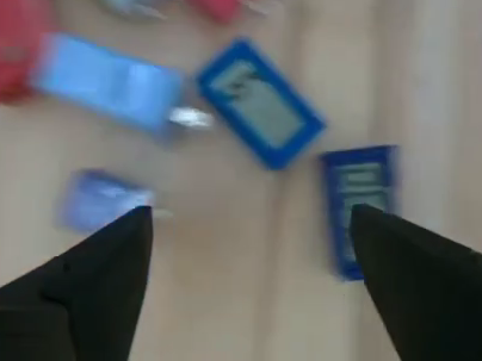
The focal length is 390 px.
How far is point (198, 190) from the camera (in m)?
0.200
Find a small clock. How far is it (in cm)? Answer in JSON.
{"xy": [260, 105], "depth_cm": 19.4}
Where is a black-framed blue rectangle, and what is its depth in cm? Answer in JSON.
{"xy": [276, 156], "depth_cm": 19.3}
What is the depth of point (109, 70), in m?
0.154
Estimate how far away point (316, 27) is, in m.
0.211
